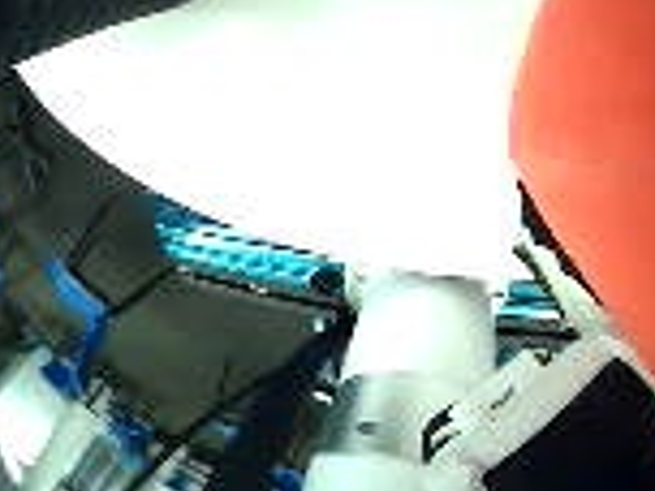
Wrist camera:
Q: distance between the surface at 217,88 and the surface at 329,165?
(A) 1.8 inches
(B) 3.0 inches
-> B
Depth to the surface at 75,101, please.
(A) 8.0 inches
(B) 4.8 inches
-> A
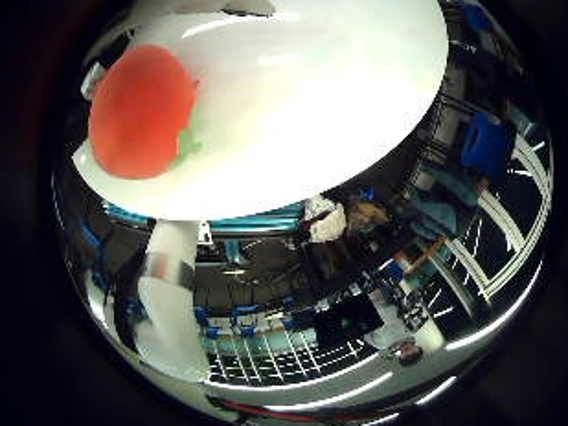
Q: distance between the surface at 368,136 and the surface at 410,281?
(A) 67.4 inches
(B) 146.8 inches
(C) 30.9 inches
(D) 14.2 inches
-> B
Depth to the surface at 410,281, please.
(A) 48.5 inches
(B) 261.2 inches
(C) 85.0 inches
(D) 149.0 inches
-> C
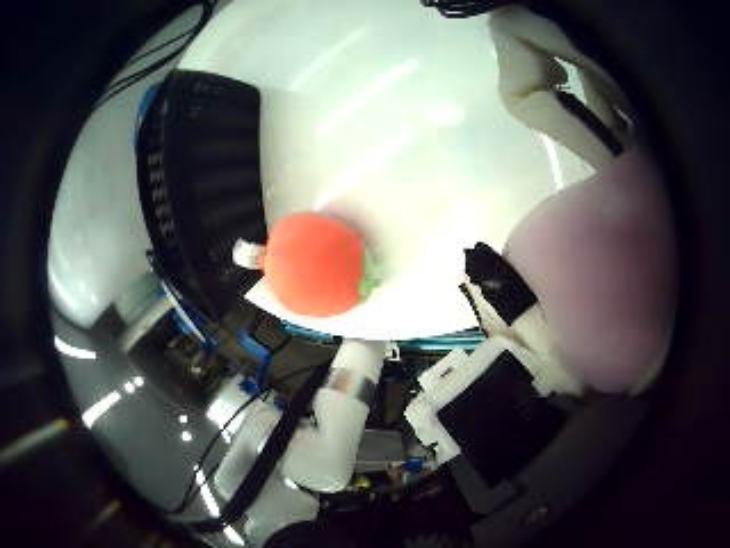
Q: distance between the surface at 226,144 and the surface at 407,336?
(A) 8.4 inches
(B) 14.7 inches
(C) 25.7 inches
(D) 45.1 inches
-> B
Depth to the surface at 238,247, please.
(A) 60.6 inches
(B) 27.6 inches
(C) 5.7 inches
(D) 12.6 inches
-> C
